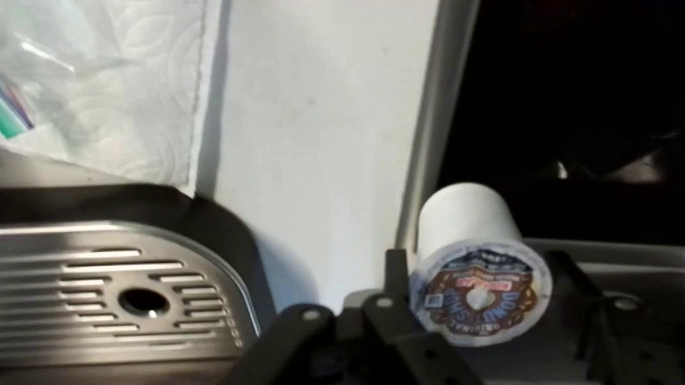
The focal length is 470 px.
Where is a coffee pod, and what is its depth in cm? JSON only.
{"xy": [480, 277], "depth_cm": 15.6}
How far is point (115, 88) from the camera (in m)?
0.222
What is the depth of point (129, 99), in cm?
22.5
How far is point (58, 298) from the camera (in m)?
0.270
